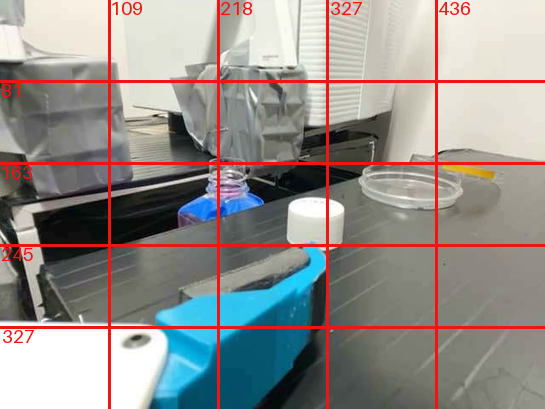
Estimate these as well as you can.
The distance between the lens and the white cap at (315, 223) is 24.3 cm.
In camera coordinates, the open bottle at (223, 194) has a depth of 33.6 cm.
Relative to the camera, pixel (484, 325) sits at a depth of 17.9 cm.
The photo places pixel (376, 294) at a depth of 20.1 cm.
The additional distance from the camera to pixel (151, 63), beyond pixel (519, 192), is 23.6 cm.
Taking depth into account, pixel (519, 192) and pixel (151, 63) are 55.9 cm apart.
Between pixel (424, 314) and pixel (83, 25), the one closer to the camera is pixel (424, 314).
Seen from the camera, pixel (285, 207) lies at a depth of 33.1 cm.
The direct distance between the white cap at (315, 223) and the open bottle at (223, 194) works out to 12.0 cm.
